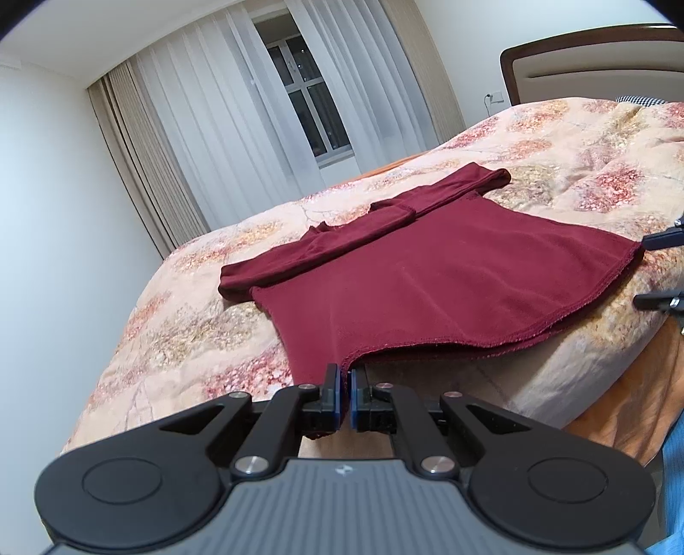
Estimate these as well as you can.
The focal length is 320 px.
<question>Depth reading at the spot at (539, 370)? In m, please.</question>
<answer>0.20</answer>
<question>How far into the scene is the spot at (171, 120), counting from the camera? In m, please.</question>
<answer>2.17</answer>
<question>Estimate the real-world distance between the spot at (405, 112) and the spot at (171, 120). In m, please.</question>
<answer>2.18</answer>
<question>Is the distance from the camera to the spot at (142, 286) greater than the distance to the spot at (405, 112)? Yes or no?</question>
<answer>No.</answer>
